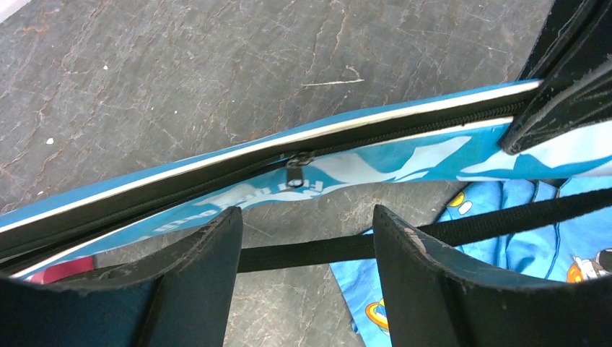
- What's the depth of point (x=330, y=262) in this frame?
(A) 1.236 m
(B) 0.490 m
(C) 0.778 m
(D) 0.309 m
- (D) 0.309 m
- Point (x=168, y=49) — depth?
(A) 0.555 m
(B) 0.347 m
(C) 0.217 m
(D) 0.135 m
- (B) 0.347 m
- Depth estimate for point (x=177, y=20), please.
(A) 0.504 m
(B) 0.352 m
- (B) 0.352 m
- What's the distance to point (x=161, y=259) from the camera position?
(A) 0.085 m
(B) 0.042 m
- (A) 0.085 m
